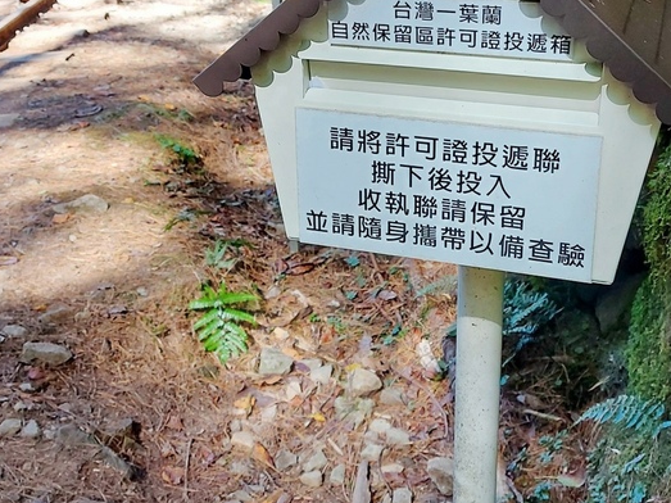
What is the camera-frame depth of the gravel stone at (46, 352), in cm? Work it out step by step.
Opposite edges: (21, 351), (73, 357)
True size across the view ≈ 24.9 cm
Size in pixels = √((73 - 21)² + (357 - 351)²) = 52 px
Focal length ≈ 840 px
Distance = focal length × true size / size in pixels = 840 × 24.9 / 52 = 402.2 cm
